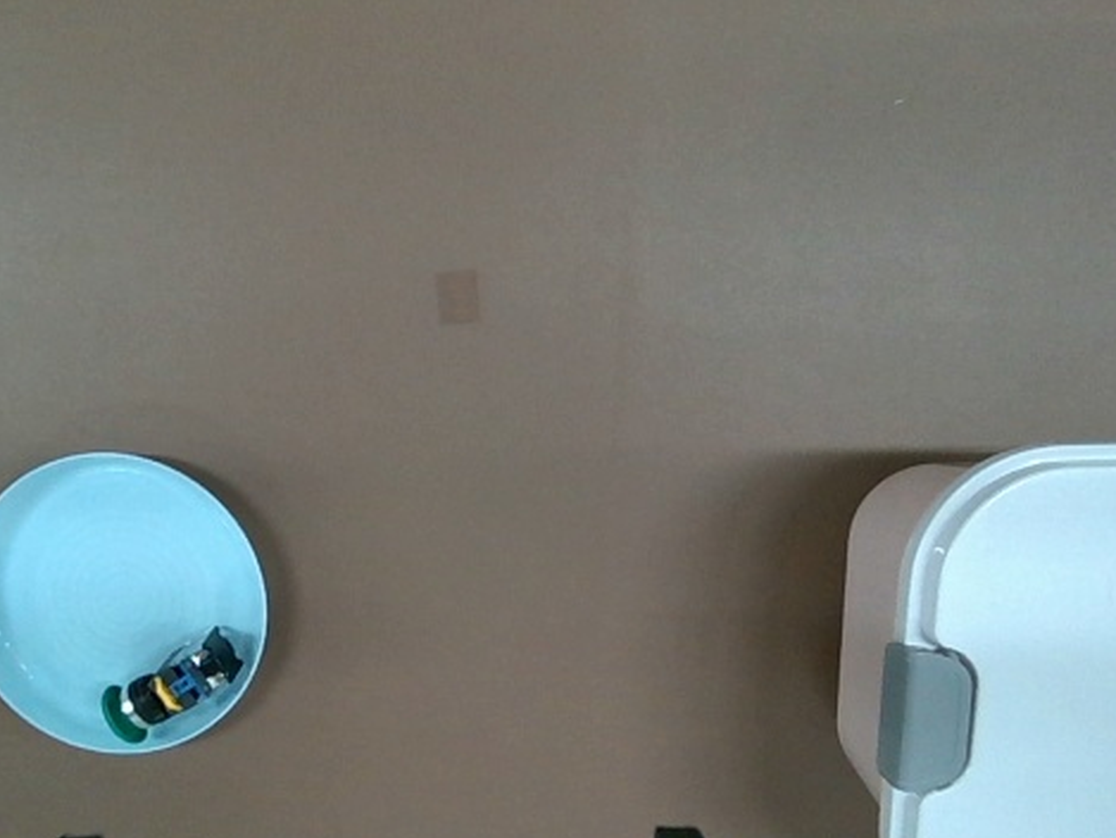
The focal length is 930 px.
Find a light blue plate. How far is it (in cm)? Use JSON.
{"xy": [67, 563], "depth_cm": 56.2}
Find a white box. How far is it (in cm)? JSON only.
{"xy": [1055, 636], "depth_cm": 38.9}
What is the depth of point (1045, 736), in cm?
39.7
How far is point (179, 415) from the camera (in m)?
0.549
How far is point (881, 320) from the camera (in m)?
0.522
